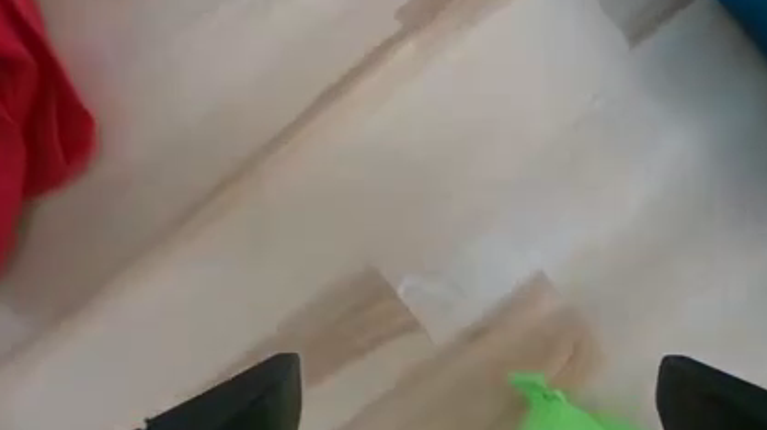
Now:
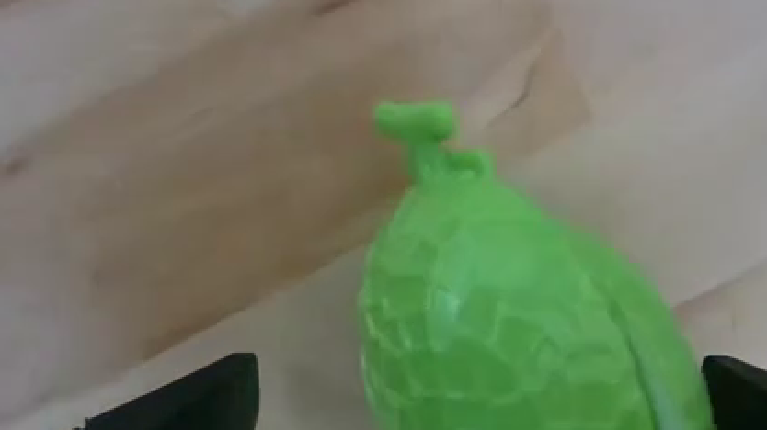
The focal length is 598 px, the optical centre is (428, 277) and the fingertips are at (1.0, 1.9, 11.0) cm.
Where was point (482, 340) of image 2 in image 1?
out of view
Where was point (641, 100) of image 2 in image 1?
[636, 347]
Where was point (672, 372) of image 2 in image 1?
out of view
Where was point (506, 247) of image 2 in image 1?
out of view
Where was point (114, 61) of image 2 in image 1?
[388, 378]
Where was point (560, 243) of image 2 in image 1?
[600, 428]
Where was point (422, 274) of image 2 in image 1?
out of view
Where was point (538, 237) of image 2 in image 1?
[589, 427]
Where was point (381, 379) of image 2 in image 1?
out of view
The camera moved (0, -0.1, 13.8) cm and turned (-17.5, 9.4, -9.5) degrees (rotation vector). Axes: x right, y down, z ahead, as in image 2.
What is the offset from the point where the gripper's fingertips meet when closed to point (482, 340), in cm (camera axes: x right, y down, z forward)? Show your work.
In image 1: out of view, so can't triangulate
Depth ≈ 8.6 cm
Right of the camera = (x − centre x) × depth ÷ focal length = (482 − 428) × 8.6 ÷ 598 = 0.8 cm
Down from the camera = (y − centre y) × depth ÷ focal length = (340 − 277) × 8.6 ÷ 598 = 0.9 cm
Offset = (right, down, depth) − fingertips = (0.8, 0.9, 8.6) − (1.0, 1.9, 11.0) = (-0.2, -1.0, -2.4) cm
Between the fingers? maybe
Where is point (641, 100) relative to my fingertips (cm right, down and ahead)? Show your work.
In image 1: (636, 347)
Lens distortion: small
With the camera's turn undone = (636, 347) rotated by (17.5, -9.4, 9.5) degrees = (533, 188)
Parallax in x = 533 − 641 = -108 px
Pixels from centre = 533 − 428 = 105 px
Depth = (focal length × move right − pixels from centre × move ahead) ÷ parallax = (598 × 0 − 105 × 13.8) ÷ (-108) = (0 − 1449) ÷ (-108) = -1449 ÷ (-108) = 13.4 cm
Right of the camera = (x − centre x) × depth ÷ focal length = (641 − 428) × 13.4 ÷ 598 = 4.8 cm
Down from the camera = (y − centre y) × depth ÷ focal length = (100 − 277) × 13.4 ÷ 598 = -4.0 cm
Offset = (right, down, depth) − fingertips = (4.8, -4.0, 13.4) − (1.0, 1.9, 11.0) = (3.8, -5.9, 2.4) cm
Between the fingers? no
